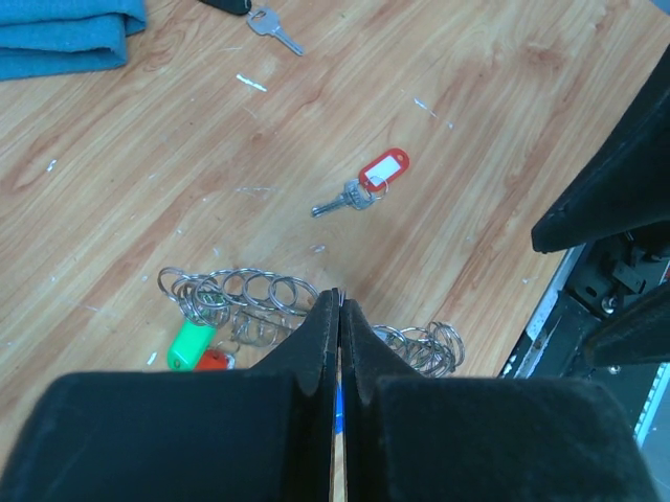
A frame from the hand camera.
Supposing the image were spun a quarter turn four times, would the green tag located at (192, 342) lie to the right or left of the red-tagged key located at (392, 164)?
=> left
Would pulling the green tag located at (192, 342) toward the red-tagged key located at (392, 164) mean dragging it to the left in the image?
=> no
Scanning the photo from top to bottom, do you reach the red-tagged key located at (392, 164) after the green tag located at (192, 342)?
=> no
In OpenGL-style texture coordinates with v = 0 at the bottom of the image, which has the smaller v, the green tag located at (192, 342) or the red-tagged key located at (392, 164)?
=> the green tag
